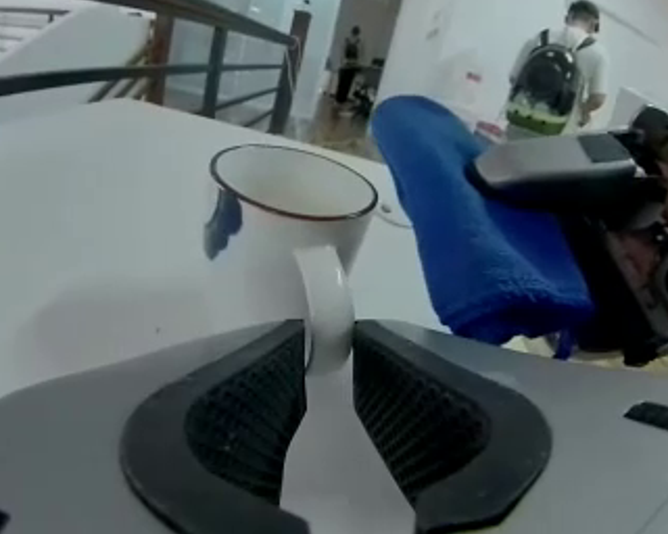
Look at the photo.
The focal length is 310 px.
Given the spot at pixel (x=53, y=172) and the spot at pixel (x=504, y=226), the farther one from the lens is the spot at pixel (x=53, y=172).
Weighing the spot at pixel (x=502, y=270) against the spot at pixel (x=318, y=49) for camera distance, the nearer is the spot at pixel (x=502, y=270).
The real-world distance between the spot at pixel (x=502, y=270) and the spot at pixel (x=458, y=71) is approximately 3014 mm.
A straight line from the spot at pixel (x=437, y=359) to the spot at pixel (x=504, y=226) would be 67 mm long.
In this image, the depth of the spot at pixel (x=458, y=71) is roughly 2354 mm.
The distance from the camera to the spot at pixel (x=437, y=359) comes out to 87 mm.
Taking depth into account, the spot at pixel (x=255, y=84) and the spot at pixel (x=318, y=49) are 1761 mm apart.
